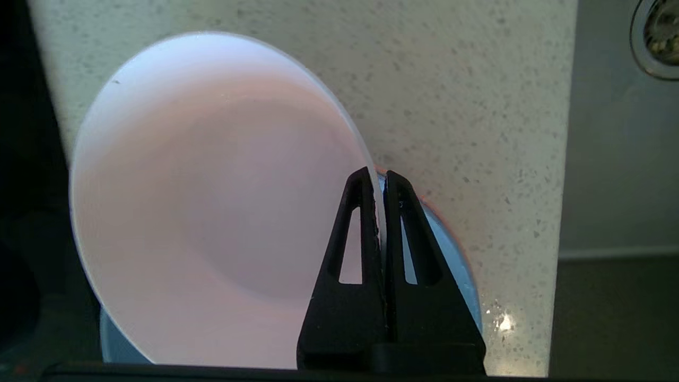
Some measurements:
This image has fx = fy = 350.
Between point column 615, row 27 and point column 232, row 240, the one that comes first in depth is point column 232, row 240.
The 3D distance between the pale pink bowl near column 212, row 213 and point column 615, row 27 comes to 467 millimetres.
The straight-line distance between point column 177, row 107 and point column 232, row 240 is 84 millimetres.
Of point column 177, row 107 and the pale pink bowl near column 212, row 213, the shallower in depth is point column 177, row 107.
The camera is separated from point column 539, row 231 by 215 millimetres.
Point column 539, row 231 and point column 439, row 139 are 88 millimetres apart.
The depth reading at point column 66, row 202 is 206 millimetres.
